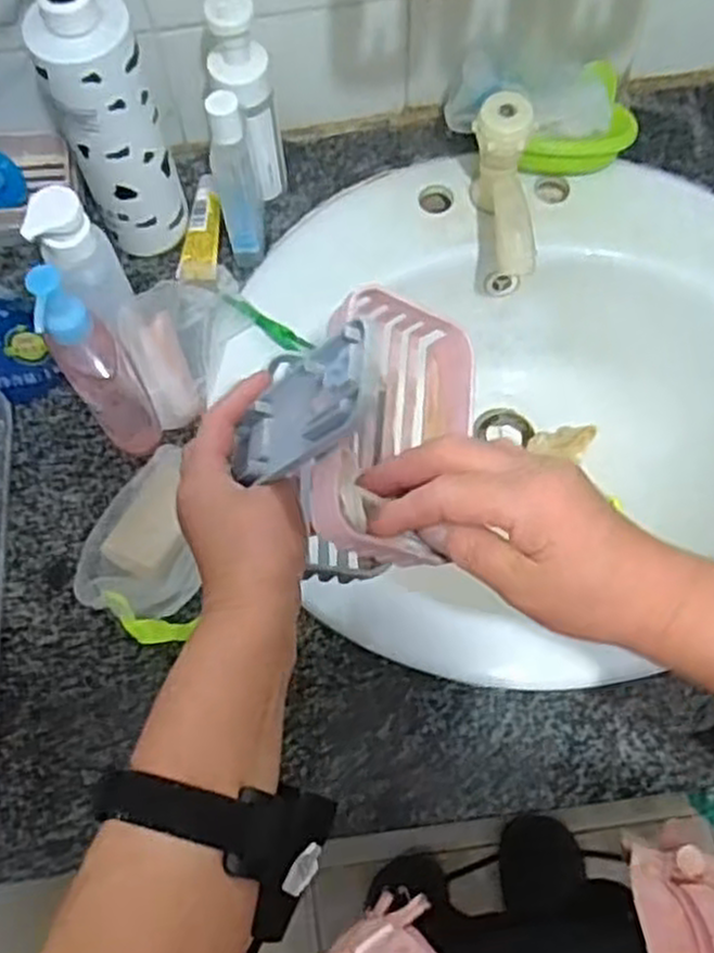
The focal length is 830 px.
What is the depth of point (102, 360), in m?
0.531
